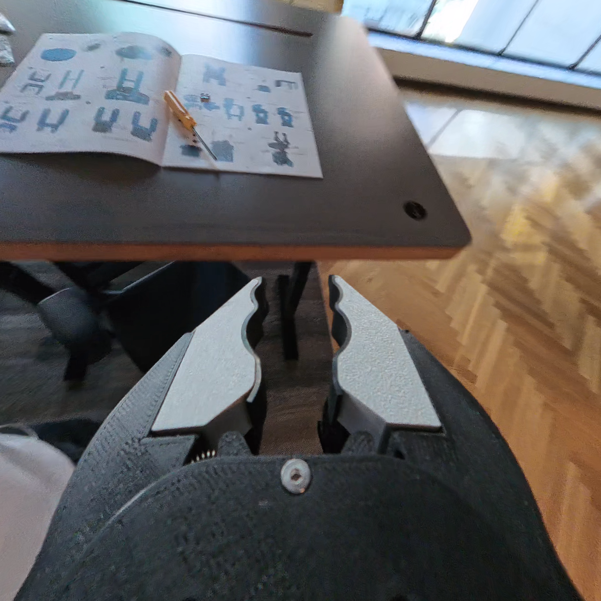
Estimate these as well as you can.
Measured from the camera, the closer of the orange-handled screwdriver near <182, 112> and the black office chair near <74, 322> is the orange-handled screwdriver.
The estimated depth of the table near <227, 208> from the camera is 12.0 inches.
The open instruction booklet near <156, 107> is at a depth of 13.8 inches.
The range from the camera to the point at <75, 229> is 10.2 inches.
Straight-line distance, the open instruction booklet near <156, 107> to the orange-handled screwdriver near <182, 112>: 1.6 inches.
